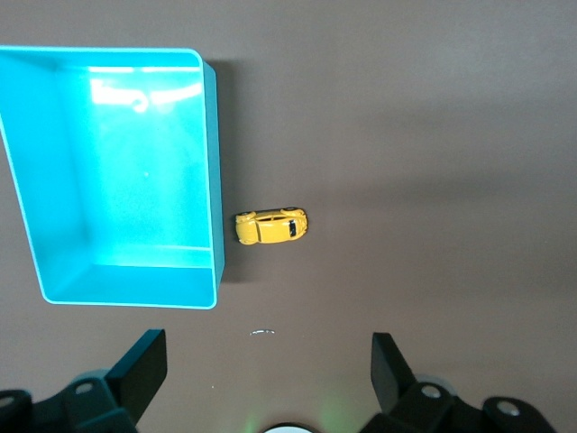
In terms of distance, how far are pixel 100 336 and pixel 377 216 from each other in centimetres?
52.3

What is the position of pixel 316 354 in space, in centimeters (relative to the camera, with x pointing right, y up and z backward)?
(4.5, -23.9, -61.8)

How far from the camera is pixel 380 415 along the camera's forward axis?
0.09 metres

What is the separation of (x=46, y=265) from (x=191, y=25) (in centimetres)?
37.4

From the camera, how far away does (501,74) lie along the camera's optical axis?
0.46 metres

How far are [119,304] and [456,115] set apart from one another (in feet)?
1.75

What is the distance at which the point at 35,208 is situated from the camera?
449 mm

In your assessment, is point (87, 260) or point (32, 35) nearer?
point (32, 35)

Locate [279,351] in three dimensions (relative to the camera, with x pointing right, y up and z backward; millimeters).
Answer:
(-22, -232, -618)

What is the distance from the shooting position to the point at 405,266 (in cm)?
55.7

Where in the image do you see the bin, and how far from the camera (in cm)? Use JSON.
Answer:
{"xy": [210, 163], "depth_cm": 42.4}

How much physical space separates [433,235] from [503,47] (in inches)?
10.62

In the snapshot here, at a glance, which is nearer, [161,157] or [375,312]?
[161,157]

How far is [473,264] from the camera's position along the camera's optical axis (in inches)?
21.77

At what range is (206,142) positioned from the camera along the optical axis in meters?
0.40

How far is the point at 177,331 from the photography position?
60.9cm

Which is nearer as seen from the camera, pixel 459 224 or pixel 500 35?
pixel 500 35

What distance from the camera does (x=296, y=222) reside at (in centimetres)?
51.0
